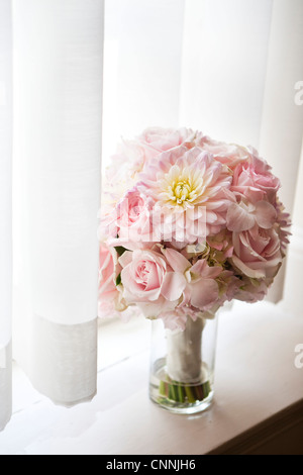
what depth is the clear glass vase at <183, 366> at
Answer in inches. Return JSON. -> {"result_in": 46.9}
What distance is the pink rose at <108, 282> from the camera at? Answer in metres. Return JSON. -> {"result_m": 1.092}
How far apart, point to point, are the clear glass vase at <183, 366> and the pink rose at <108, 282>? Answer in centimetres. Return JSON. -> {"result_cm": 17.3}
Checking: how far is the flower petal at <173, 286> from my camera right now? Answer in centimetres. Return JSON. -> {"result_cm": 103.4}
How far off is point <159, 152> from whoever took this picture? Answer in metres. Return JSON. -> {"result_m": 1.066}
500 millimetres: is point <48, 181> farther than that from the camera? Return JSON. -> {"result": true}
